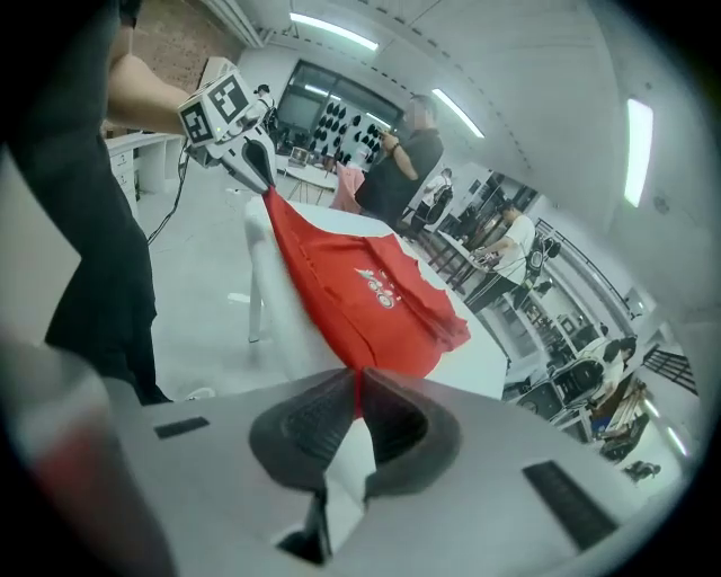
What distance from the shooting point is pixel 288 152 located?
3.19m

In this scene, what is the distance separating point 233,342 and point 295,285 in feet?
2.85

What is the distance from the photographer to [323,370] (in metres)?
0.20

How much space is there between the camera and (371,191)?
1.06 m

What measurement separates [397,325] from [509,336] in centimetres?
353.6

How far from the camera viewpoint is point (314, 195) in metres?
2.94

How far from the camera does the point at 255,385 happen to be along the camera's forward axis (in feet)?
2.37

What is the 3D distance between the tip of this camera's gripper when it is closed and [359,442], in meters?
0.14

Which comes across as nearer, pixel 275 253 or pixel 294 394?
pixel 294 394

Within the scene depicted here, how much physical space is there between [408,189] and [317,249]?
95.3 centimetres

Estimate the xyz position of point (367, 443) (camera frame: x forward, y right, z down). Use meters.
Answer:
(0.157, 0.011, 0.184)

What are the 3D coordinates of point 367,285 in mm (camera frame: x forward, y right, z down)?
(357, 20, -1)

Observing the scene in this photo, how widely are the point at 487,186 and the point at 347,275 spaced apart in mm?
6769

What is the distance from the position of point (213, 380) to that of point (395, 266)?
0.99 metres

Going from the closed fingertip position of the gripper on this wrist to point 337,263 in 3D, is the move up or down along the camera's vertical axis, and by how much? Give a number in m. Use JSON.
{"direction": "up", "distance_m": 0.102}

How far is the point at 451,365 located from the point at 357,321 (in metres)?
0.23

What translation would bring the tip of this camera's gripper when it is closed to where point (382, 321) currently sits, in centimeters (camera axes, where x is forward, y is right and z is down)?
(19.6, 5.1, 1.2)

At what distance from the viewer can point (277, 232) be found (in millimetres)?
269

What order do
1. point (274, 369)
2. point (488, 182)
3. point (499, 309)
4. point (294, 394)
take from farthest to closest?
1. point (488, 182)
2. point (499, 309)
3. point (274, 369)
4. point (294, 394)

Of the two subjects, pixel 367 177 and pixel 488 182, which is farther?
pixel 488 182

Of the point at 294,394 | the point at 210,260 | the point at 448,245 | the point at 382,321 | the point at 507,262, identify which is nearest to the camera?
the point at 294,394

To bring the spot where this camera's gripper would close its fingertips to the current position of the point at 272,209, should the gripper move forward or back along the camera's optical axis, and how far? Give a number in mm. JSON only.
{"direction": "forward", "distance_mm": 155}

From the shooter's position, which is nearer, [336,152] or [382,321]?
[382,321]

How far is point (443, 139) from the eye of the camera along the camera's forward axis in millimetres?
3225

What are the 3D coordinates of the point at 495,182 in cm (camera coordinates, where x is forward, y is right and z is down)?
(428.3, 462.2, -352.0)

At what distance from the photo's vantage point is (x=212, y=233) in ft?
4.06

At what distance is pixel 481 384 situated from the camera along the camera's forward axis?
316 mm
